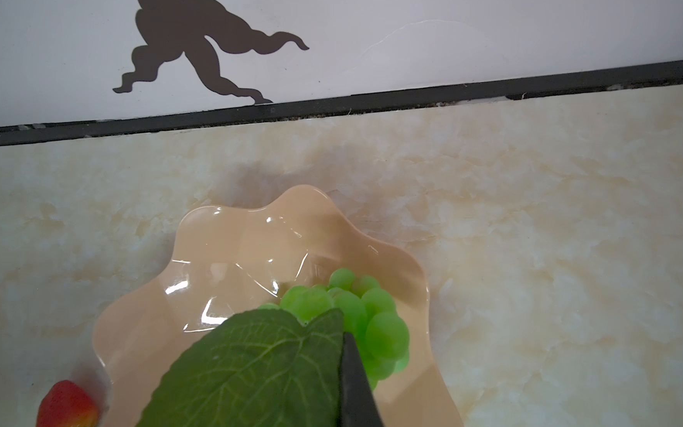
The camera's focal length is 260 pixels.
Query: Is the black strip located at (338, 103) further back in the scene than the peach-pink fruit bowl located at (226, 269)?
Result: yes
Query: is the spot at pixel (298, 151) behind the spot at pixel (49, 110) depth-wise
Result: no
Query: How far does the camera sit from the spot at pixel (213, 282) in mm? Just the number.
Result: 236
